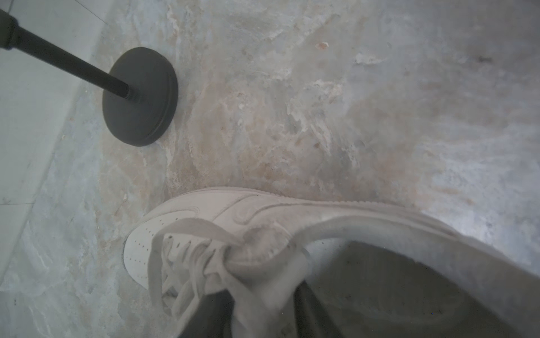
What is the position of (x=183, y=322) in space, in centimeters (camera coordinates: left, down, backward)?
(3.5, 6.0, -8.4)

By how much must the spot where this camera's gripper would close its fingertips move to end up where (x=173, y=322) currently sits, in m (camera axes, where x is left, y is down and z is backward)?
(0.098, 0.099, -0.113)

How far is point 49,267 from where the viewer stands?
10.86 inches

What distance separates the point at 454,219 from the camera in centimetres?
13.7

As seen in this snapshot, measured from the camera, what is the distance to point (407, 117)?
14.8 centimetres

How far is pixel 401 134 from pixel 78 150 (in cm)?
38.7

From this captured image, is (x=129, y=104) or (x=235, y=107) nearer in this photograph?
(x=235, y=107)

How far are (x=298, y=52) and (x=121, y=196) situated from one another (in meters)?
0.255

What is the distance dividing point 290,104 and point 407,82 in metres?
0.094

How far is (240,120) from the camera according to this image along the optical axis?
191 millimetres

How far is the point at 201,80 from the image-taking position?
0.207 meters

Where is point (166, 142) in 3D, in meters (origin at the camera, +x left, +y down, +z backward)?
(0.111, -0.038, -0.218)

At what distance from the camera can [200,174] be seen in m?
0.203

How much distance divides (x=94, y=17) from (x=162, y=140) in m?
0.208

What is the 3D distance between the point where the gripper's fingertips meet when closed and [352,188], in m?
0.107

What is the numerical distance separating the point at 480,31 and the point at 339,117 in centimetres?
10.7

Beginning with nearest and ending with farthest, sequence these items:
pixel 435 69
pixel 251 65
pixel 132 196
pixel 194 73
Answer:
pixel 435 69 → pixel 251 65 → pixel 194 73 → pixel 132 196

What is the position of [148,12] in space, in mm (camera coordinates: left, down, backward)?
(141, -192, -234)

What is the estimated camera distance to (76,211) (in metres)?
0.262

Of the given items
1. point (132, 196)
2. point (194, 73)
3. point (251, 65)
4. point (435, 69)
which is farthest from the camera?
point (132, 196)

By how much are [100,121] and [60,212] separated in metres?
0.141

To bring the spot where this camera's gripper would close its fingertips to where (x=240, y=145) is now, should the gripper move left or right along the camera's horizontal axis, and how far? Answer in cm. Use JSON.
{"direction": "left", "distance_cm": 2.2}

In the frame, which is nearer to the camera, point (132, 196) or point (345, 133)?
point (345, 133)

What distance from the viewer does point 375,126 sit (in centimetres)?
15.5

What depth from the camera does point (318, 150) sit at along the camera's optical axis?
0.550 ft

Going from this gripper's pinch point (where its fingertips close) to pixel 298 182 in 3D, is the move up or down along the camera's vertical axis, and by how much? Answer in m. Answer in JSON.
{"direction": "up", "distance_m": 0.046}

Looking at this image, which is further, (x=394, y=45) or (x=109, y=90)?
(x=109, y=90)
